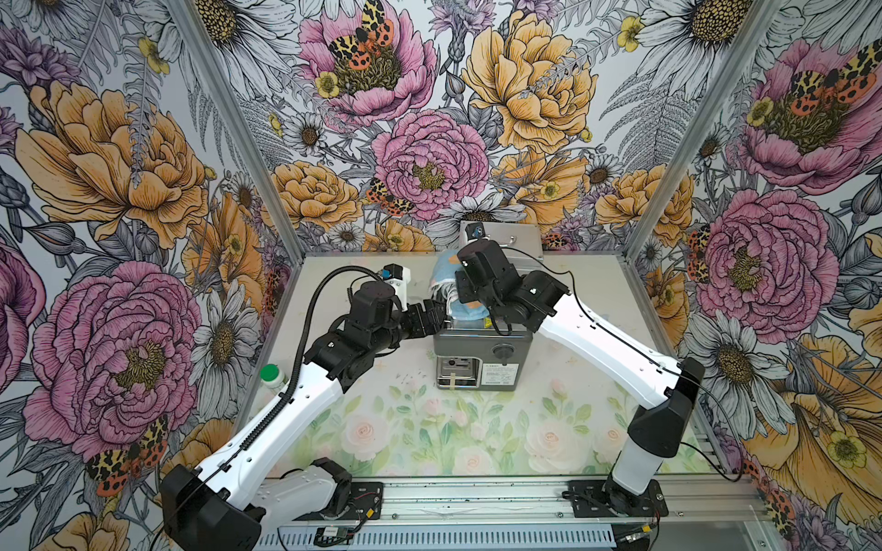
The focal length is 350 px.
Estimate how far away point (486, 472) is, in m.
0.793
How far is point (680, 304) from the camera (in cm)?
101.7
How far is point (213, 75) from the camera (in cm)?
79.7
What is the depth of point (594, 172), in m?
1.034
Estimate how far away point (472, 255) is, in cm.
53.8
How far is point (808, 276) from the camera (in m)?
0.658
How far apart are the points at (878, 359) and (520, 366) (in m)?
0.577
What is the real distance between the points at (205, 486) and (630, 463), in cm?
61.9
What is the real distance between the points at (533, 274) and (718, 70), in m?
0.763
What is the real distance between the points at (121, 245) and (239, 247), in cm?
34.1
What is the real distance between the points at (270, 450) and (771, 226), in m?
0.997
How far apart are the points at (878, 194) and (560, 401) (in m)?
0.688
